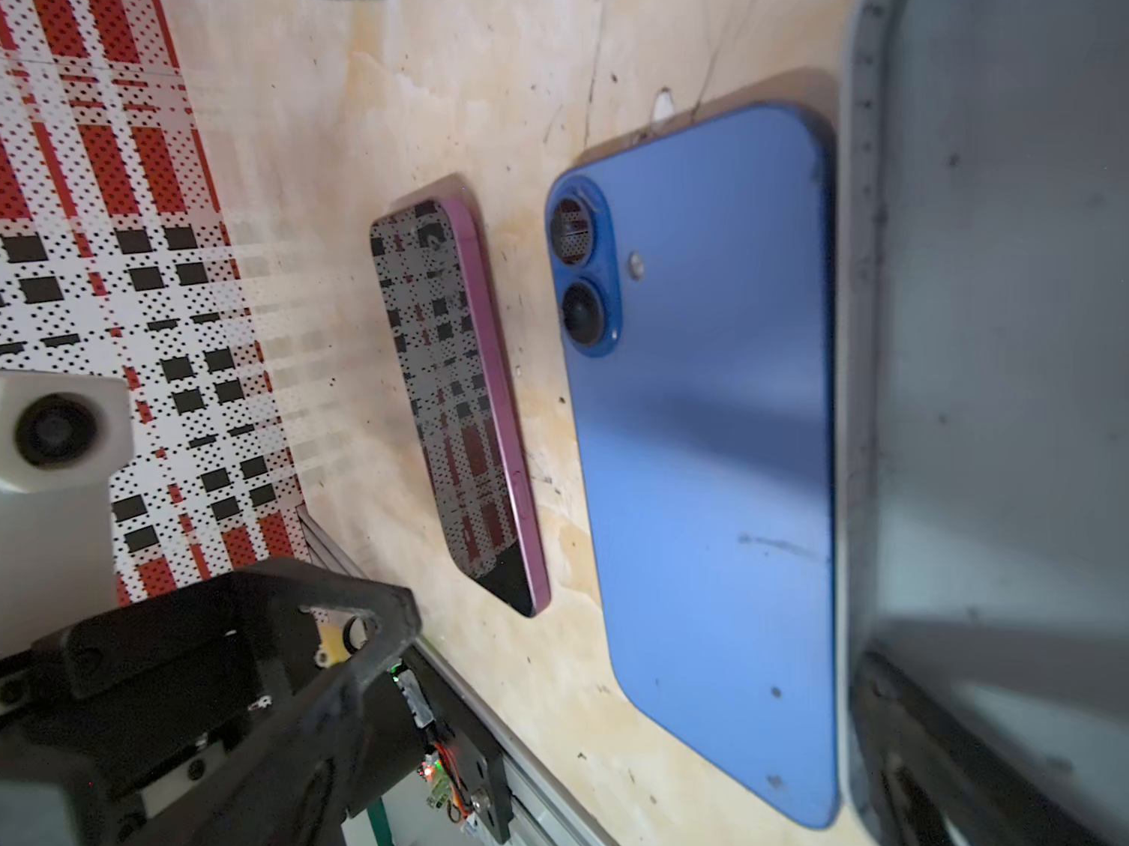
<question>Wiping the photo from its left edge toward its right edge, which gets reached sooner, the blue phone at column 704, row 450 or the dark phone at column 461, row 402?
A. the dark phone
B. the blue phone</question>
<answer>A</answer>
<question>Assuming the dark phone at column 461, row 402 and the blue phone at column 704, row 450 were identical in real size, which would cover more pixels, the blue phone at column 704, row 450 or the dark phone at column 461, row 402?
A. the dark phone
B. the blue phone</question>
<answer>B</answer>
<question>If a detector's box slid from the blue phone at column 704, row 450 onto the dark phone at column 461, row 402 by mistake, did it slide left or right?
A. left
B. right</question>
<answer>A</answer>
